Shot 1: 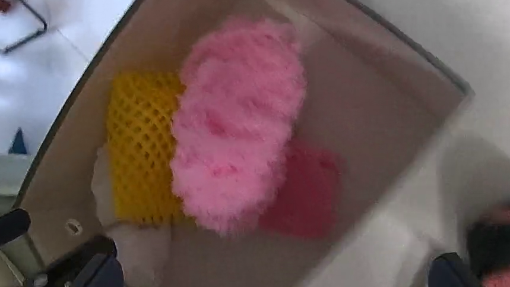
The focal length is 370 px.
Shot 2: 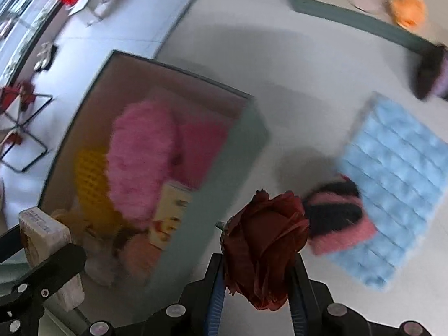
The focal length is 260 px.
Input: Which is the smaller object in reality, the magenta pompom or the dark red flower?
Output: The dark red flower.
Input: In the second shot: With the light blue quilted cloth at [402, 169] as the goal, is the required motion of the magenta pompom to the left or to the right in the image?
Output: Right.
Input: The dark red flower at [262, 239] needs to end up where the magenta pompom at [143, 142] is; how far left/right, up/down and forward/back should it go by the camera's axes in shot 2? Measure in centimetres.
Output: Left 11.9 centimeters; up 7.4 centimeters; forward 14.4 centimeters.
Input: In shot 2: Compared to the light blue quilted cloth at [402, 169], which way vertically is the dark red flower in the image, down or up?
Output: Down.
